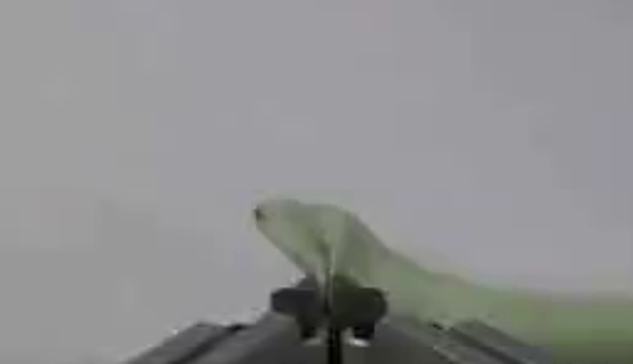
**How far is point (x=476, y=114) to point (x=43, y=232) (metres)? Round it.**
0.23 m.

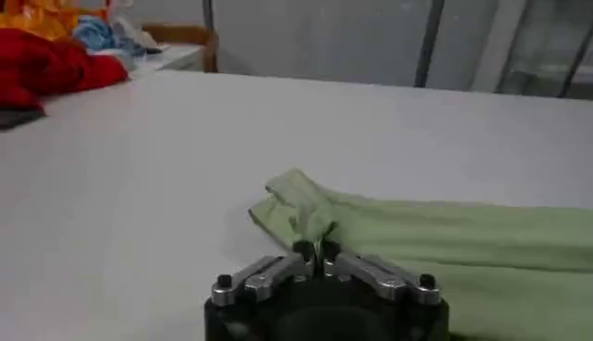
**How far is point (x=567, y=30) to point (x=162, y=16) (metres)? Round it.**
1.90 m.

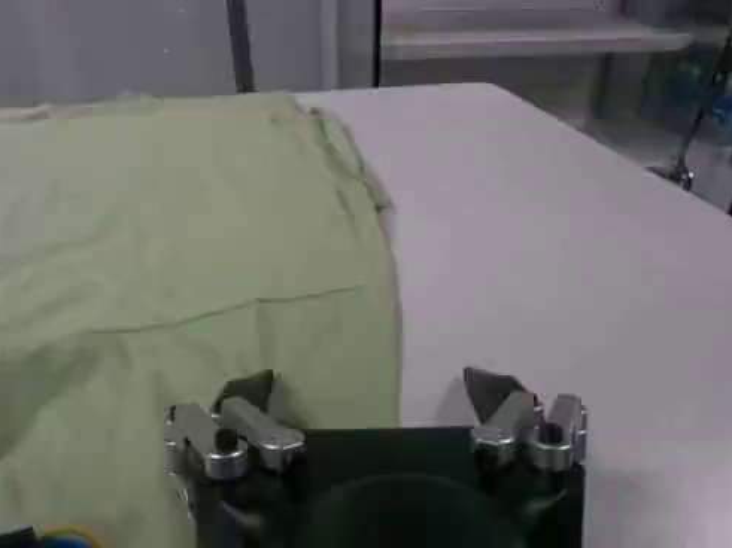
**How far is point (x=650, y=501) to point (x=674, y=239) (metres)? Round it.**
0.17 m.

